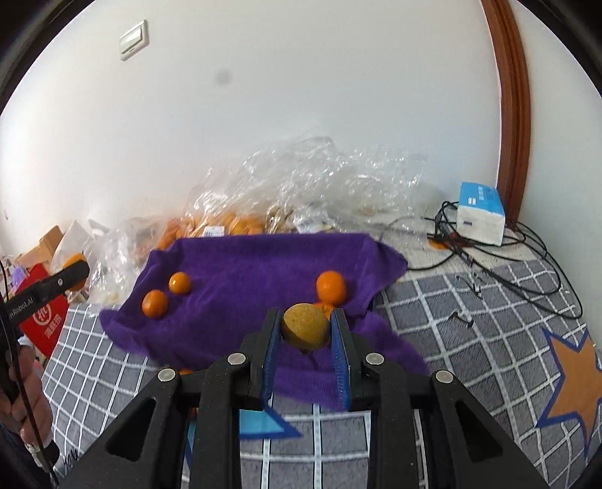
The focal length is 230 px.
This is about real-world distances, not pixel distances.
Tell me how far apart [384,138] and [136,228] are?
52.7 cm

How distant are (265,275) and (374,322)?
0.174 m

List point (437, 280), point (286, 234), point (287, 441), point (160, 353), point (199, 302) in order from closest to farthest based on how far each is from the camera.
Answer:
1. point (287, 441)
2. point (160, 353)
3. point (437, 280)
4. point (199, 302)
5. point (286, 234)

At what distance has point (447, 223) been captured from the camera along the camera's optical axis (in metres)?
0.355

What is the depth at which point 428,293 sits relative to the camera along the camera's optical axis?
244 mm

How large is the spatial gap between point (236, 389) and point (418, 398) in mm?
62

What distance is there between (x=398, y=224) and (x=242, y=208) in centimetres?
28.0

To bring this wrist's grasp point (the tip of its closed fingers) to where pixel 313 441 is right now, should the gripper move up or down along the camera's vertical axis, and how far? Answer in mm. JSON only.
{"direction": "down", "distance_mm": 115}

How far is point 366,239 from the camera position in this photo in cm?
29.8

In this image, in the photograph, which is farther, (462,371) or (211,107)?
(211,107)

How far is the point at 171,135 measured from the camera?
389 mm

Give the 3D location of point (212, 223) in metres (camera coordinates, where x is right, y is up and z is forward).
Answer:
(-0.175, 0.061, 0.407)

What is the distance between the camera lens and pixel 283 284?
301 mm

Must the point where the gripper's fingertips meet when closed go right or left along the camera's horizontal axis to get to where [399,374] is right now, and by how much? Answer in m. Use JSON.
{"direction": "right", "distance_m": 0.031}

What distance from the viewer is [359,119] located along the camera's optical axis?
0.368 m

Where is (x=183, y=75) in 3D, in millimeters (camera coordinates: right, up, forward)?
(-246, 366, 312)

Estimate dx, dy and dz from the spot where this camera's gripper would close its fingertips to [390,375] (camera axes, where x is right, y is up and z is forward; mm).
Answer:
(27, -3, -62)

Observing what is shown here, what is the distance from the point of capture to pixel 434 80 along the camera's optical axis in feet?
0.978

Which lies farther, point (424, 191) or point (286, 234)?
point (424, 191)

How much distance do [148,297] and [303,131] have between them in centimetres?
38.2

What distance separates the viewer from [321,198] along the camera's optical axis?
1.227ft

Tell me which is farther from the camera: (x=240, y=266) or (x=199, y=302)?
(x=240, y=266)

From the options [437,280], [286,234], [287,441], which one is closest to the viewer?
[287,441]

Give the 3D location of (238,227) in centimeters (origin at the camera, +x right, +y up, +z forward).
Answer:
(-11.6, 5.1, 38.8)

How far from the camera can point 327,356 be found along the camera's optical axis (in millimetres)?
208

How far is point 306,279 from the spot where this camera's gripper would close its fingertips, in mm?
172

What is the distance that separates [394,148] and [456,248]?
22.6 centimetres
